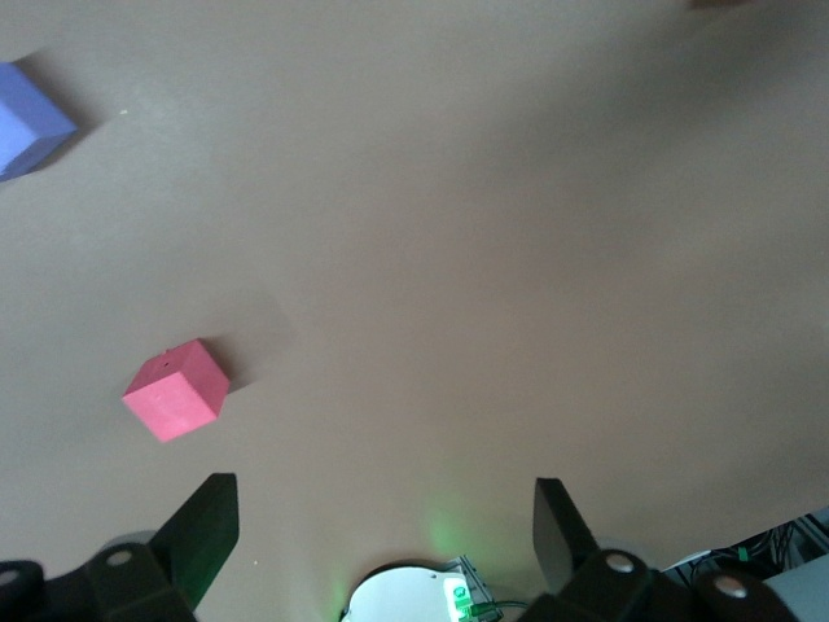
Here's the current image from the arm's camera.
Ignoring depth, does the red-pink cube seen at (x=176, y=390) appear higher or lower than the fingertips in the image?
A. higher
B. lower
A
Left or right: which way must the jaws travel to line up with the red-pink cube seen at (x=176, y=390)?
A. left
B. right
A
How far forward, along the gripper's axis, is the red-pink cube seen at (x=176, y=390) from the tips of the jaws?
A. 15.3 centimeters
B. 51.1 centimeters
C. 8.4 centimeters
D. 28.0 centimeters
D
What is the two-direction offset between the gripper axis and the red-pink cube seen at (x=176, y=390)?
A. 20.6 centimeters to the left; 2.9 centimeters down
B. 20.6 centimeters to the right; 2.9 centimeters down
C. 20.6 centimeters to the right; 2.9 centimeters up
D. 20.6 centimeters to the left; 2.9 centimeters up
A
